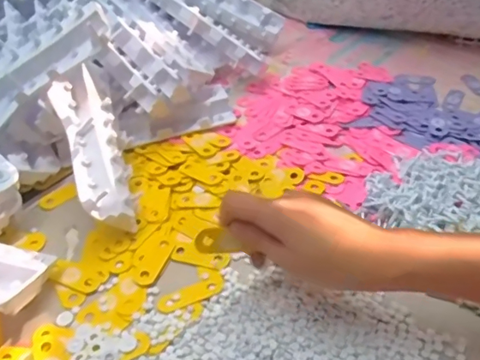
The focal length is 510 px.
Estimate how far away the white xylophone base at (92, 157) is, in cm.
56.6
